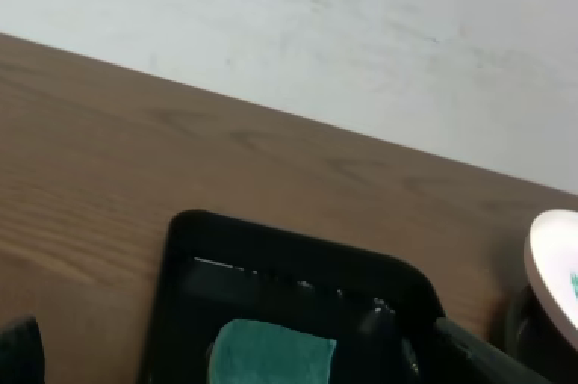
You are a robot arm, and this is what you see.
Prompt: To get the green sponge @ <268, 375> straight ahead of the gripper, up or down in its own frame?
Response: down

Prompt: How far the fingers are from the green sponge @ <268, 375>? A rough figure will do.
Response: 18 cm

